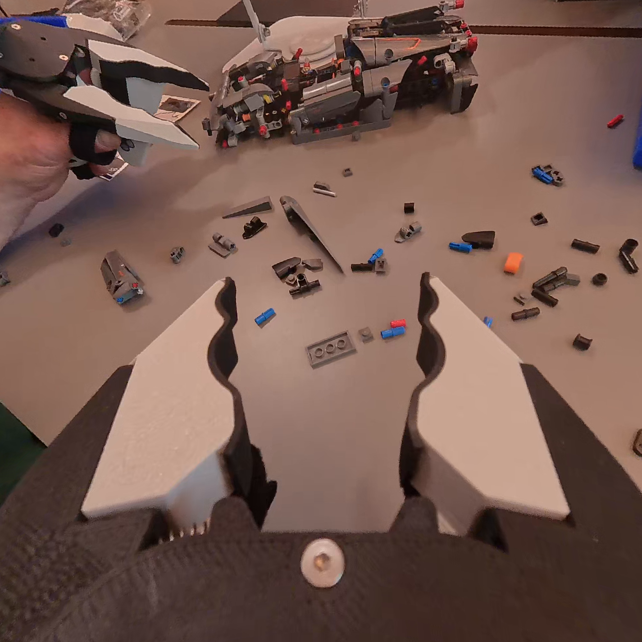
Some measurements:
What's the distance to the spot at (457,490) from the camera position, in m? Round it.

0.07 meters

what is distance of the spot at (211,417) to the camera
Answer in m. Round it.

0.08 meters

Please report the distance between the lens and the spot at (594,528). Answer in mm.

58 millimeters

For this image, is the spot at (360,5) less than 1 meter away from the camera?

yes

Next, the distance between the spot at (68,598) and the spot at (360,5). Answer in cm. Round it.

60 centimeters

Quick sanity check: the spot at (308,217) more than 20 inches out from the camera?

no

